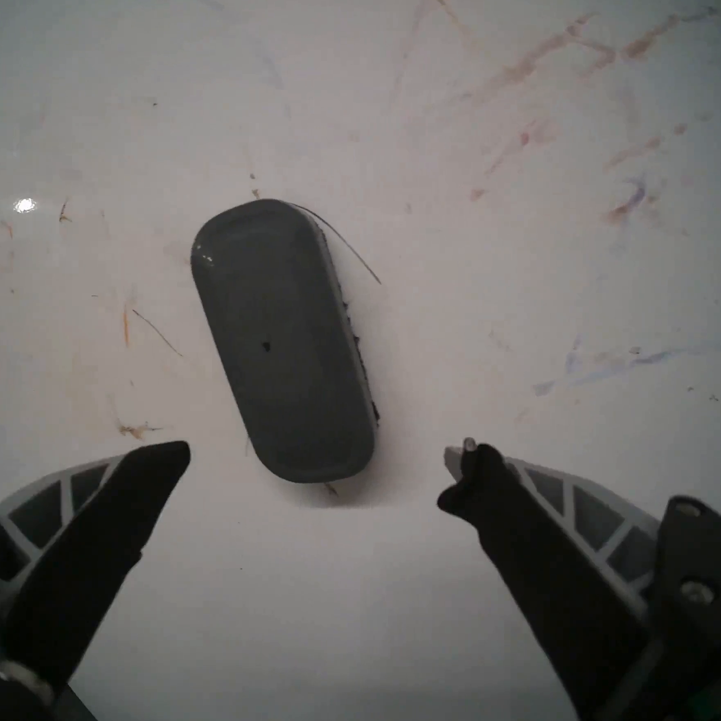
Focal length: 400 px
the dark grey eraser breadth = 6 cm
the dark grey eraser max extent = 13 cm
estimated depth of the dark grey eraser = 16 cm
